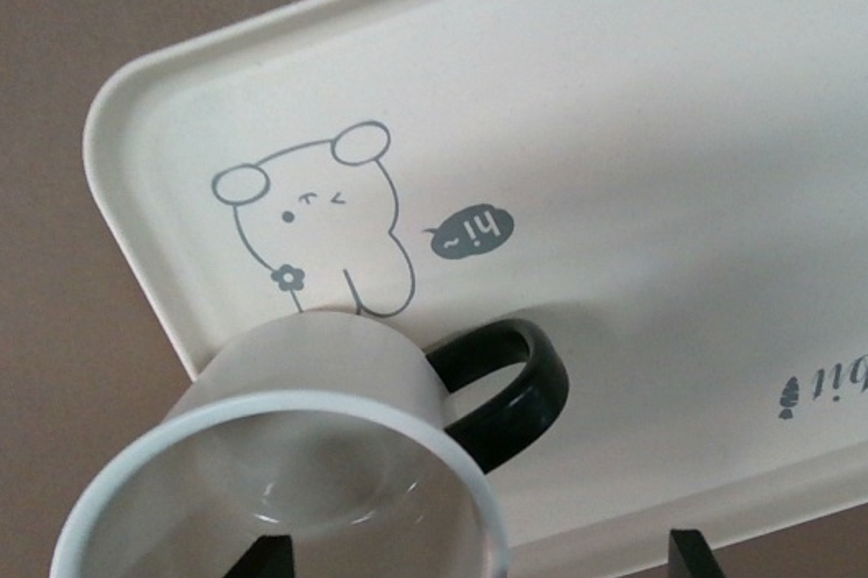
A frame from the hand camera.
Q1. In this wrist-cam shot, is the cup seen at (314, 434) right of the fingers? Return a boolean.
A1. false

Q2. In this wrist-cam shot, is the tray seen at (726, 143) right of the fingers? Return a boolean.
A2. true

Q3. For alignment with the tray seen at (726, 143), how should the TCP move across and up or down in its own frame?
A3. Right: 75 mm / up: 111 mm.

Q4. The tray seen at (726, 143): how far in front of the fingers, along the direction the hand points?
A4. Approx. 50 mm.

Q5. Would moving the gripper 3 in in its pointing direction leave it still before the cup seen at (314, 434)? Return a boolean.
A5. false

